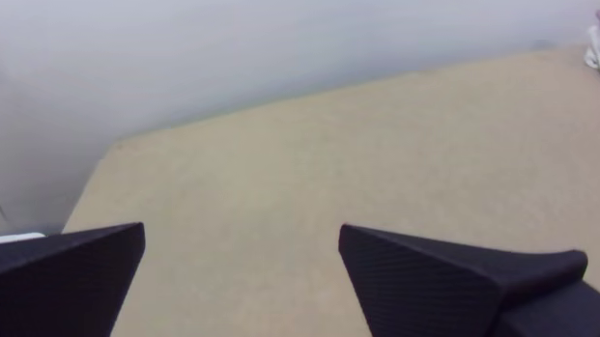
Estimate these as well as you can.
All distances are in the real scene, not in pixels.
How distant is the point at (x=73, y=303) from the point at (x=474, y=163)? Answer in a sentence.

The point at (x=73, y=303) lies at a distance from the point at (x=474, y=163) of about 37.0 cm.

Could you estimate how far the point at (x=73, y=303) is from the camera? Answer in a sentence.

From the viewpoint of this photo, the point at (x=73, y=303) is 5.7 cm away.

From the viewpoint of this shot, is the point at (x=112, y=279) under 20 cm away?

yep

